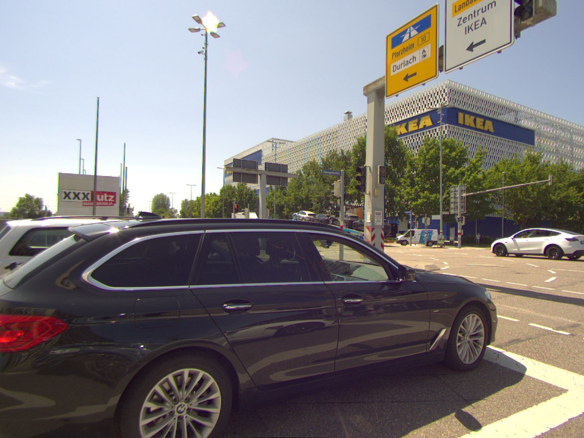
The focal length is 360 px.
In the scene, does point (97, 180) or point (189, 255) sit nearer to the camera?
point (189, 255)

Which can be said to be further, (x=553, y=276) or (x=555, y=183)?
(x=555, y=183)

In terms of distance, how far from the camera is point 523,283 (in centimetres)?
922

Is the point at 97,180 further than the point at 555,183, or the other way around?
the point at 555,183

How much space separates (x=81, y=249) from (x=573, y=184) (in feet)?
245

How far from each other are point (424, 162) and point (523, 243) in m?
34.1

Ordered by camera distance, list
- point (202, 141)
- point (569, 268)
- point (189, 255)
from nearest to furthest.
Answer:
point (189, 255) < point (569, 268) < point (202, 141)

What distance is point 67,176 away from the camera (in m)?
32.2

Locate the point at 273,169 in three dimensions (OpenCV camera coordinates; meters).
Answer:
(-1.53, -3.84, 28.80)

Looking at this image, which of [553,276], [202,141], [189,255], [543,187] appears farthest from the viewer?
[543,187]

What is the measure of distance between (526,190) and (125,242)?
59.0 meters

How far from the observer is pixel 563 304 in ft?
22.1

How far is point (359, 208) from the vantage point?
43.8ft

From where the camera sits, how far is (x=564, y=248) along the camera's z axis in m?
18.3

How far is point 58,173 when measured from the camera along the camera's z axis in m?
31.9

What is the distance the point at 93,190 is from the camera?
3309cm

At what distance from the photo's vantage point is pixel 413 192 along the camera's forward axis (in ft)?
173

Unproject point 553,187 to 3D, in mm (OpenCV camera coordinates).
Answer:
(37678, -4370, 52383)

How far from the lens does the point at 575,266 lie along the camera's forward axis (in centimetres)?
1340

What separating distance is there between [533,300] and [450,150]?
54.7 meters

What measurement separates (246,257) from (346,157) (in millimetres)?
72336

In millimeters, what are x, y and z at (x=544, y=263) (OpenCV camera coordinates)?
(10133, 1724, 14602)

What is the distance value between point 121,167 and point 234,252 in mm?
45187
